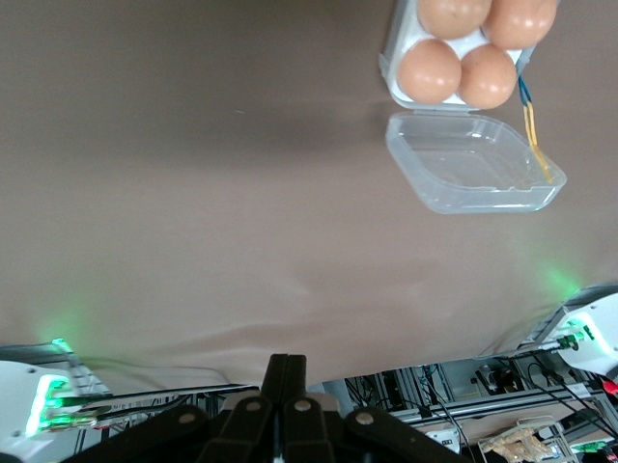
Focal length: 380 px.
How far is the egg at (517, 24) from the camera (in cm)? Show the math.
True size: about 4.0 cm
Edge pixels: (484, 24), (551, 24)
Size in pixels = 551 - 484 = 67 px
Distance from the camera = focal length * true size / size in pixels = 380 * 4.0 / 67 = 22.7 cm
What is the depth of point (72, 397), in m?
0.608
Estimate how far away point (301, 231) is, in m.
0.422
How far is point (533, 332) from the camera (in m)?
0.785
